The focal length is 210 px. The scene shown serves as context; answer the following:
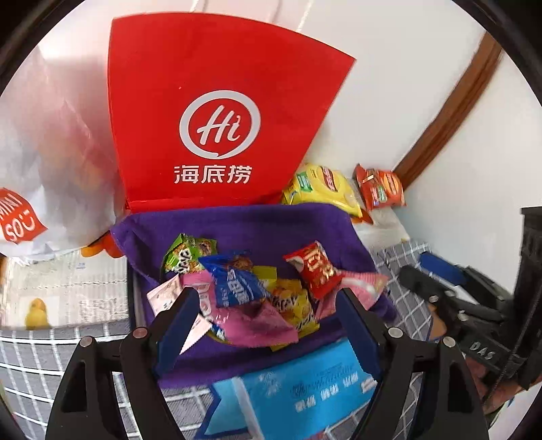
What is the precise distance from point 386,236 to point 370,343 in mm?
423

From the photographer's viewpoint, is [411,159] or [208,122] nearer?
[208,122]

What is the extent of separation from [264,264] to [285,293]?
7.8 cm

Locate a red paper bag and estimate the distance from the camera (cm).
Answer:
(216, 111), 17.0 cm

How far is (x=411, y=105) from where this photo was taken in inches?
13.05

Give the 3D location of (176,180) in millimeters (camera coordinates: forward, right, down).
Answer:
(226, -107, -65)

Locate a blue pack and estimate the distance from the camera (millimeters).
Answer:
[304, 386], 154 millimeters

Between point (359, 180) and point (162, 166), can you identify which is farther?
point (359, 180)

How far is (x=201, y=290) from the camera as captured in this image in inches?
7.42

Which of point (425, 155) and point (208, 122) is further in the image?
point (425, 155)

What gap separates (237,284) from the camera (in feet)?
0.573

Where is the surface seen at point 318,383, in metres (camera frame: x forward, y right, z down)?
(0.158, 0.049, 0.142)

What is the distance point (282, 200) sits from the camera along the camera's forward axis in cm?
35.2

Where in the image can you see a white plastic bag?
(43, 142)

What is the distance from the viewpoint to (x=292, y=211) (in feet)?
1.067

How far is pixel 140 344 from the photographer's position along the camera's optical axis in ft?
0.197

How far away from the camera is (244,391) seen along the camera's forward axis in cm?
14.4

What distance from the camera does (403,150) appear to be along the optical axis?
0.480 m

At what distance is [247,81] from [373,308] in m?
0.318

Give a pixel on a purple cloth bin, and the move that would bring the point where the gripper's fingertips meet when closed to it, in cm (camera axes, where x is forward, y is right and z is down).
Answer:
[237,223], offset (16.7, -4.2, -5.2)

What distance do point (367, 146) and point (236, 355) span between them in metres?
0.501
